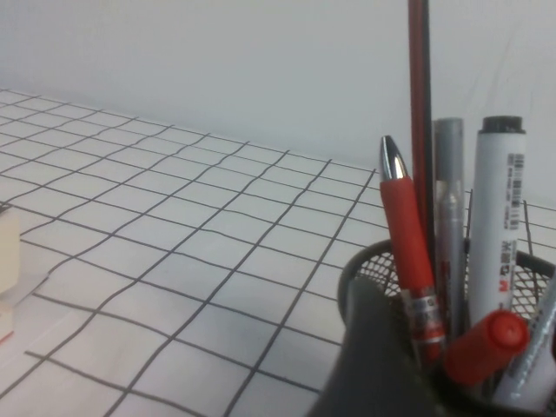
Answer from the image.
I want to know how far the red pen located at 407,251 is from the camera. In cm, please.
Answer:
~18 cm
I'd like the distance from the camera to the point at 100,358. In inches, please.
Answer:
~11 in
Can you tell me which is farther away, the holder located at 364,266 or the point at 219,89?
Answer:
The point at 219,89
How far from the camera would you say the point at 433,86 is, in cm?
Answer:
~50 cm
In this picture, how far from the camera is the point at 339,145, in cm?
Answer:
~57 cm
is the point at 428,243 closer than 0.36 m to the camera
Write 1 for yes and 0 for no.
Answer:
1
